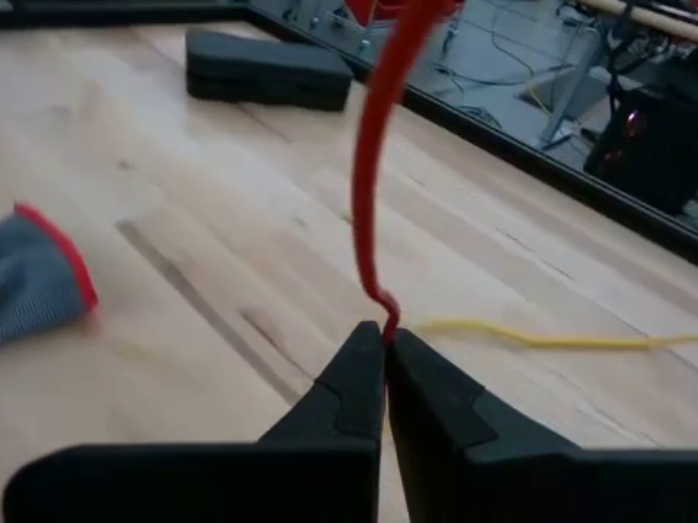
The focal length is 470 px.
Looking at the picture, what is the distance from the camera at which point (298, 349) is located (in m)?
0.242

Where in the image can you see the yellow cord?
(572, 342)

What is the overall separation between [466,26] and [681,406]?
479.9cm

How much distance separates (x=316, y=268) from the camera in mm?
292

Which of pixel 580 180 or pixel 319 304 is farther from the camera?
pixel 580 180

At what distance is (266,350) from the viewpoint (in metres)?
0.237

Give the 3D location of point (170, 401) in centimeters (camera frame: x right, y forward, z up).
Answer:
(-7.9, 20.4, -6.2)

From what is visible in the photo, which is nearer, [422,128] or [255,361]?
[255,361]

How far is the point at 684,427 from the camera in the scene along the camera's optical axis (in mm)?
258

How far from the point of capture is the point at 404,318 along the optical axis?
27.6 cm

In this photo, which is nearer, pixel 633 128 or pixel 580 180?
pixel 580 180

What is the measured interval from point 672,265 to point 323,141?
1.043 feet

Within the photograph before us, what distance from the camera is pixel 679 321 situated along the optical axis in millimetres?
336

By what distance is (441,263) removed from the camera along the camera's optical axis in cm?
32.5

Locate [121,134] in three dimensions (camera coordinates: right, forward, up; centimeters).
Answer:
(-17.7, 36.1, 9.9)

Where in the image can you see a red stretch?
[365,218]

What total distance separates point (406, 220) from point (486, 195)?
102mm

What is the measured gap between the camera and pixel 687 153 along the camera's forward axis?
2.139 meters

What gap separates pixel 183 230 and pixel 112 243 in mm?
42
